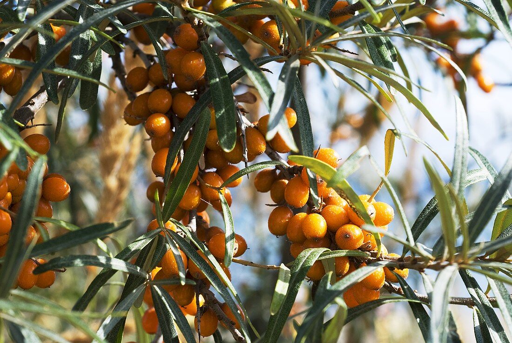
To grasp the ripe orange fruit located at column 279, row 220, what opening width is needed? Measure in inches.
Something like 0.3in.
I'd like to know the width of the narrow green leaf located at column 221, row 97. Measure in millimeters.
About 6mm across.
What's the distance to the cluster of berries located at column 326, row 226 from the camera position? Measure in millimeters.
It's roughly 225mm from the lens.
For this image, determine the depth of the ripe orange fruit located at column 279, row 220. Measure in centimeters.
Roughly 23.6cm.
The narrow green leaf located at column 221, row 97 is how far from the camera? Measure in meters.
About 0.207m from the camera.
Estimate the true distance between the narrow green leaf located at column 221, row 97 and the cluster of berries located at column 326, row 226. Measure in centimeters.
They're about 5.4cm apart.
